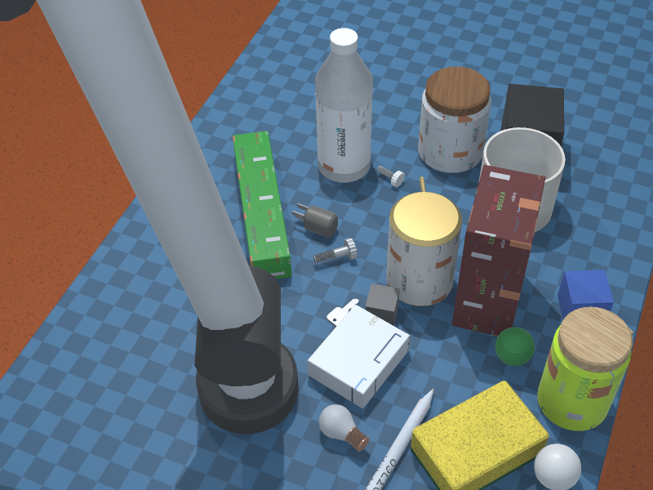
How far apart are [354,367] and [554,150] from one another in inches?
13.72

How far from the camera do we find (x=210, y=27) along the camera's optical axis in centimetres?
237.1

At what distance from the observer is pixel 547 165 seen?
1.090 metres

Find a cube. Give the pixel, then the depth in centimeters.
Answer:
(584, 291), 97.7 centimeters

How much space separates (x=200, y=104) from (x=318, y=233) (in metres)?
1.187

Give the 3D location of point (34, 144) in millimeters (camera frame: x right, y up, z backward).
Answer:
(-656, 225, -2110)

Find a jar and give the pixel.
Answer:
[454, 119]

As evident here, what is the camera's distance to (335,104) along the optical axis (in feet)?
3.428

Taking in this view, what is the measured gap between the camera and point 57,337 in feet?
3.289

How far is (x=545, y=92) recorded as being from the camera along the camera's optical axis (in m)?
1.116

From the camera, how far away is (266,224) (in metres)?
1.049

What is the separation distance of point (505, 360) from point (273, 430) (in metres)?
0.245

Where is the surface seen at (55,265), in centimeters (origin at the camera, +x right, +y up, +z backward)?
(-54.6, -4.2, -188.8)

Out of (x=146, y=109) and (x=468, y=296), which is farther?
(x=468, y=296)

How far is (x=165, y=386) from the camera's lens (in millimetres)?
962

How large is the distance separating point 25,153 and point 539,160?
4.464ft

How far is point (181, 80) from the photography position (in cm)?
224.3

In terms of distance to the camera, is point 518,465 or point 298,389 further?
point 298,389
